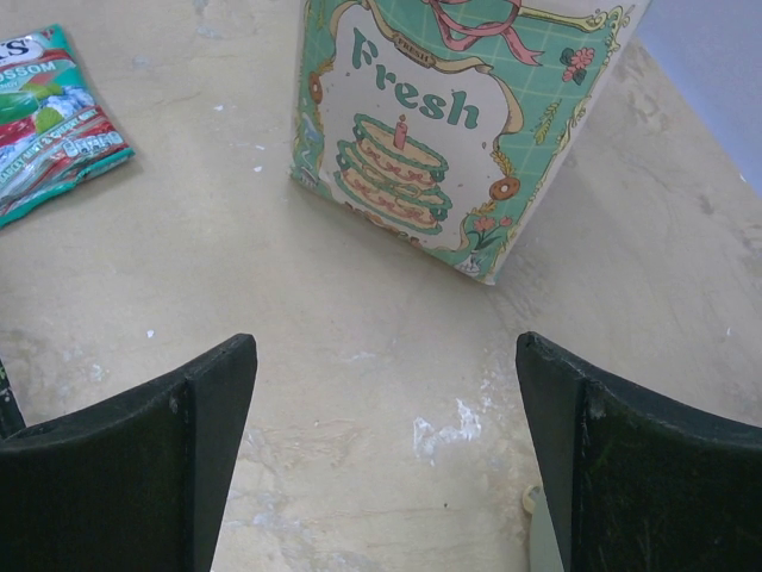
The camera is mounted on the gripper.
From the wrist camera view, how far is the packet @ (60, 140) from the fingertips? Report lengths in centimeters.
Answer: 35.5 centimeters.
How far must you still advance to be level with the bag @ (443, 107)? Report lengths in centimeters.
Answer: 15.5 centimeters.
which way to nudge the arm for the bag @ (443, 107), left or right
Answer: Right.
